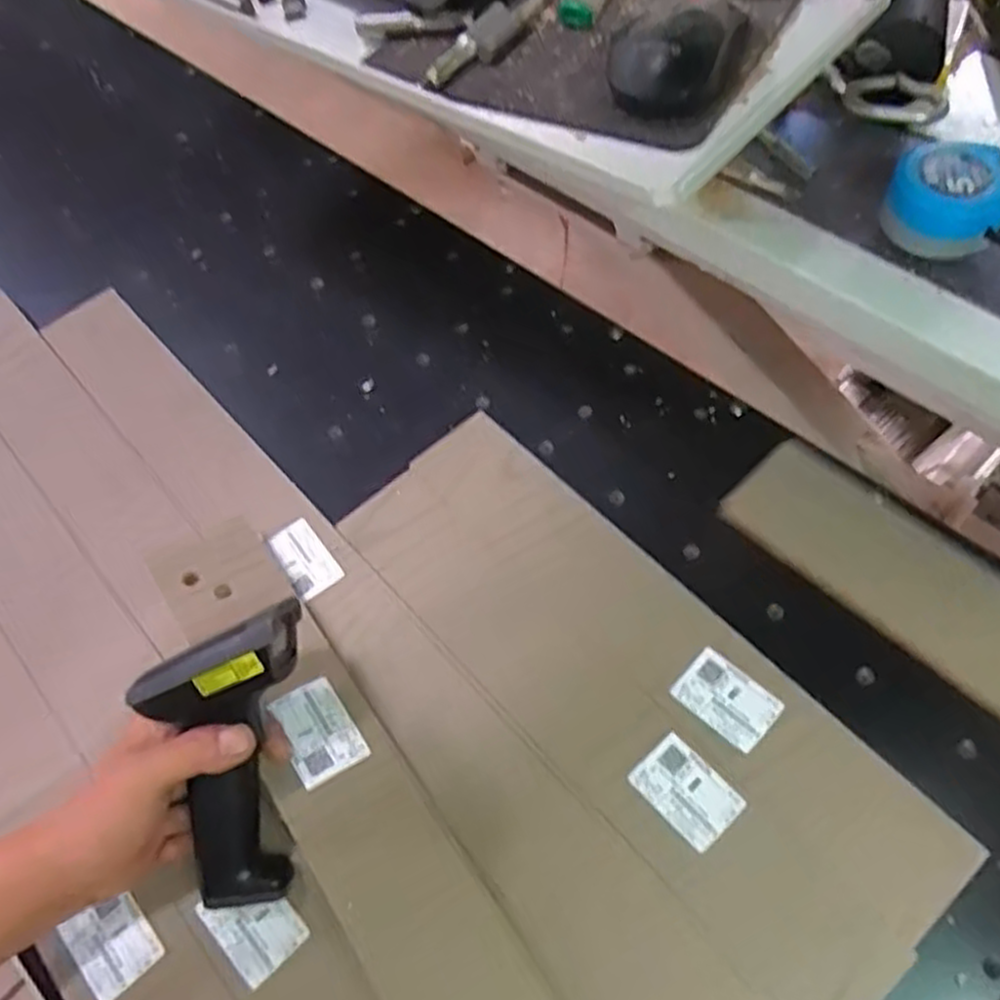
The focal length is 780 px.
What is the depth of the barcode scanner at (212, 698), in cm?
43.0
